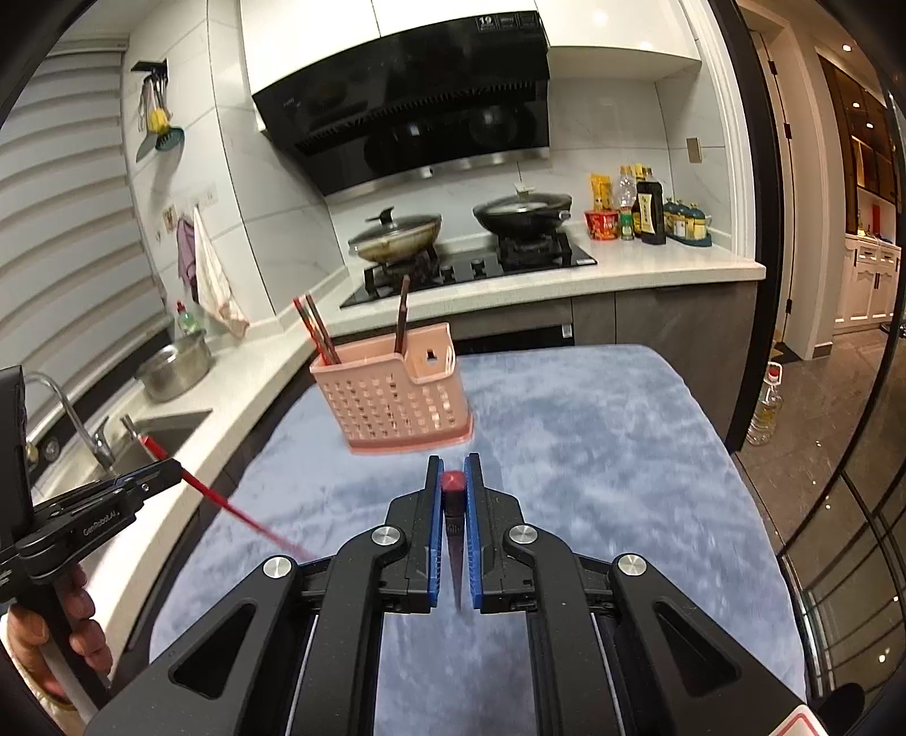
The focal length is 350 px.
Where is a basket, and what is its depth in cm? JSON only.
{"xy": [391, 402], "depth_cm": 43.9}
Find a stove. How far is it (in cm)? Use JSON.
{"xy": [379, 277], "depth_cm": 112.6}
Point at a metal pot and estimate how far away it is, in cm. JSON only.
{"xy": [401, 239], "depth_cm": 98.7}
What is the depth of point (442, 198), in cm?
124.6
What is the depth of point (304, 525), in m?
0.386
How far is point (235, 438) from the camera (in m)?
0.556
